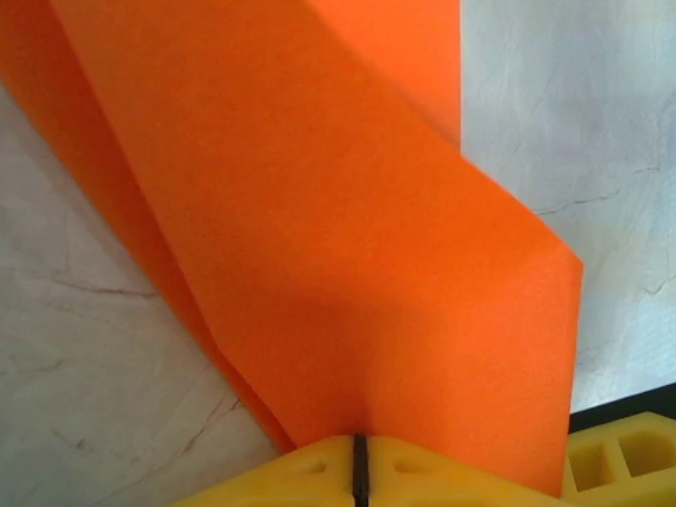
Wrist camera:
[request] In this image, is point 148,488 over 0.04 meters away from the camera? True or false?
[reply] true
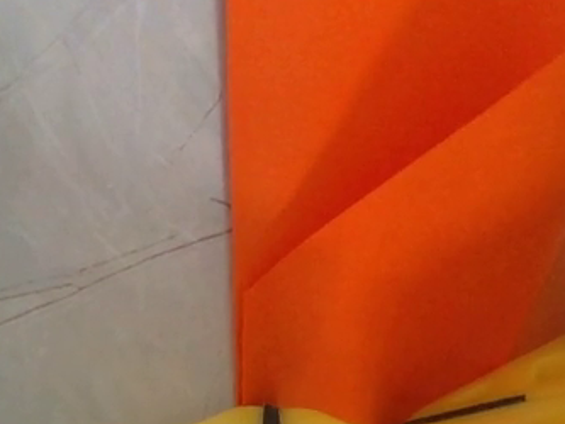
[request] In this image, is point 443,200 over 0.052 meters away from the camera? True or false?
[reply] true
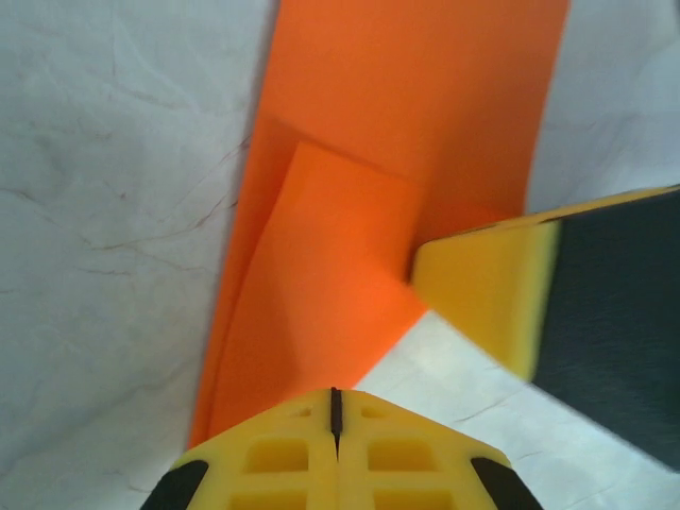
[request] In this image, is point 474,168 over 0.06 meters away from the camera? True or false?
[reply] true
